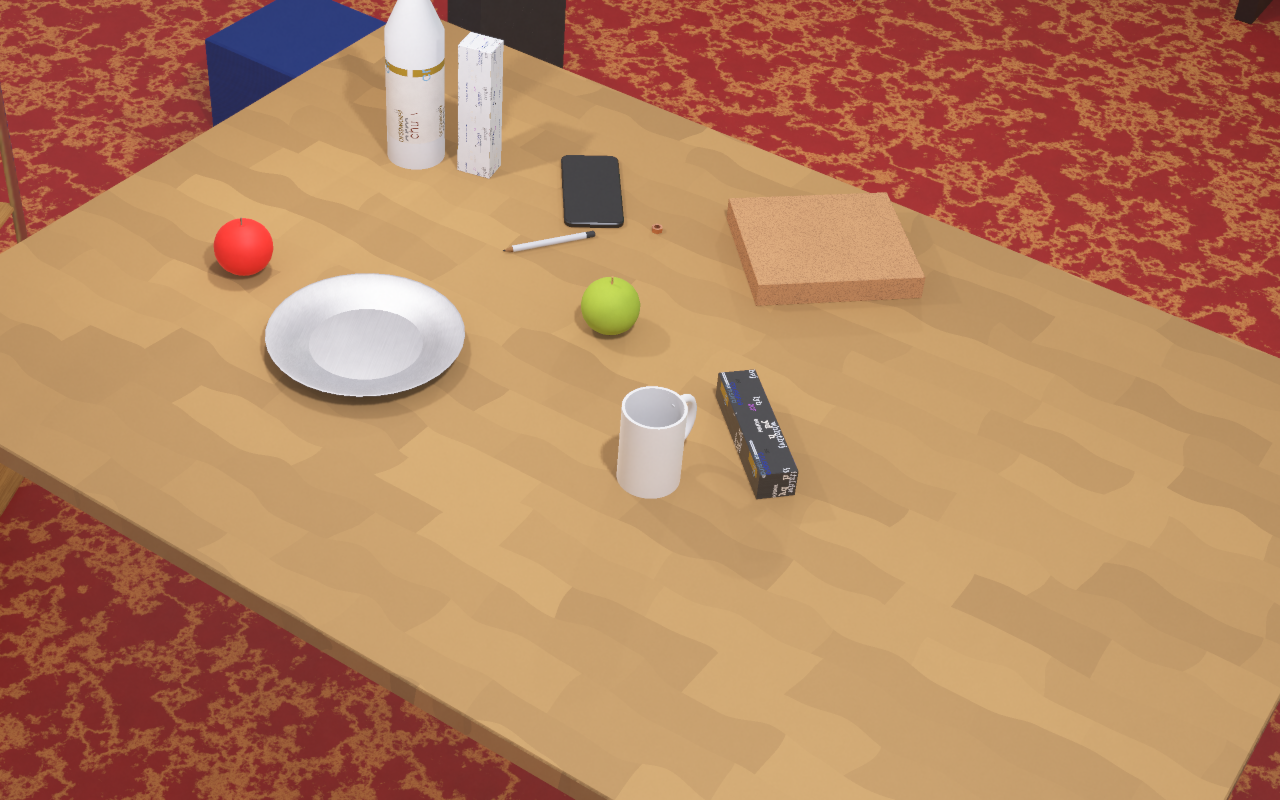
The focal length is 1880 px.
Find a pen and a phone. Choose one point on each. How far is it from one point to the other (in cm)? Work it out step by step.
Pen: pixel (551, 241), depth: about 236.4 cm
Phone: pixel (591, 191), depth: about 245.2 cm
Offset across the image: about 8.7 cm
Depth offset = 245.2 - 236.4 = 8.8 cm
Total distance = sqrt(offset across the image^2 + depth offset^2) = sqrt(8.7^2 + 8.8^2) = 12.4 cm
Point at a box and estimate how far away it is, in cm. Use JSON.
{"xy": [756, 434], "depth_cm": 206.2}
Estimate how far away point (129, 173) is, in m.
3.75
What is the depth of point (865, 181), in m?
3.90
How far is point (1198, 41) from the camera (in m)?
4.45
